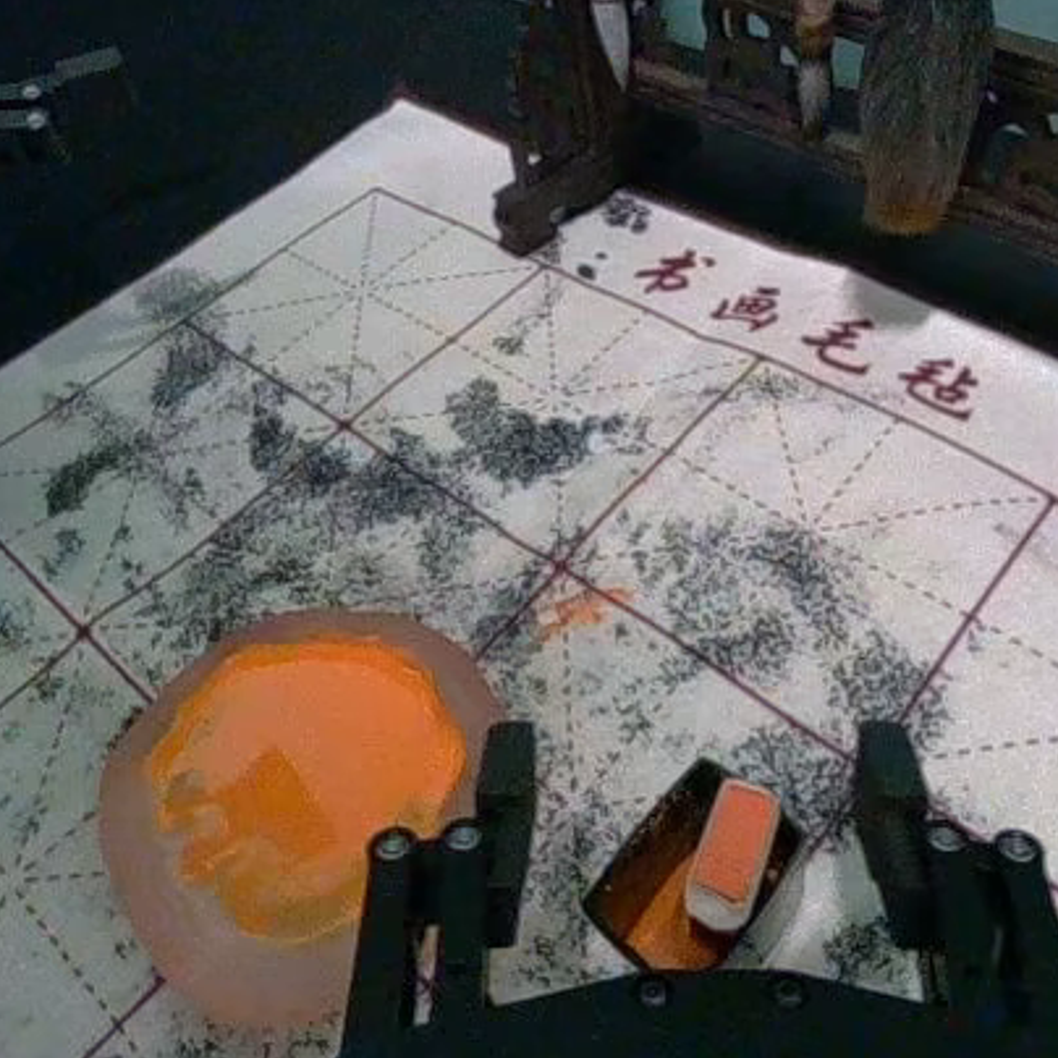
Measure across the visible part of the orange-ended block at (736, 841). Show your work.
Physical size ~ 2.6 cm
Edge pixels: (709, 928), (754, 786)
Size in pixels = sqrt((754 - 709)**2 + (928 - 786)**2) = 149 px
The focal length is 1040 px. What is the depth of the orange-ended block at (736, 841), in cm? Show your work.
Depth = focal length * physical size / size in pixels = 1040 * 2.6 / 149 = 18.1 cm
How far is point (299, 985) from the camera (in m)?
0.21
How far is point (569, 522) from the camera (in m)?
0.30
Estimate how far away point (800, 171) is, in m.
0.40
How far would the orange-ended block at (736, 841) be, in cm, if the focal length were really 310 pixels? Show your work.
Depth = focal length * physical size / size in pixels = 310 * 2.6 / 149 = 5.4 cm
